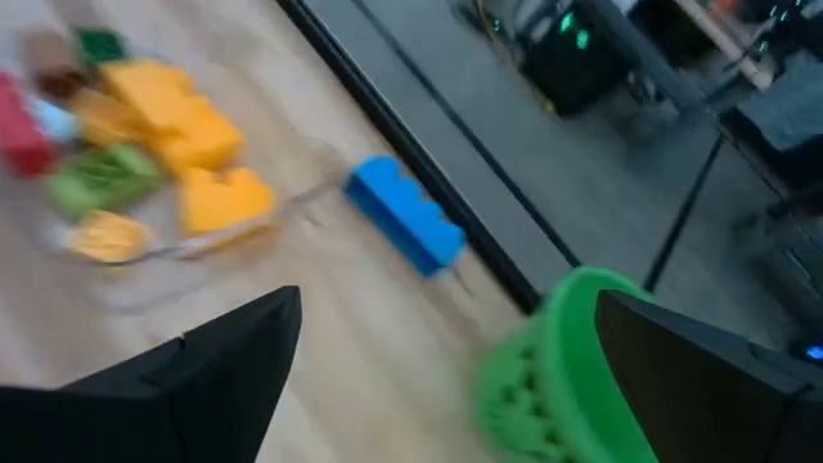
Current distance from fingertips to the chunky blue block at pixel [387, 194]? A rough figure will do.
0.30 m
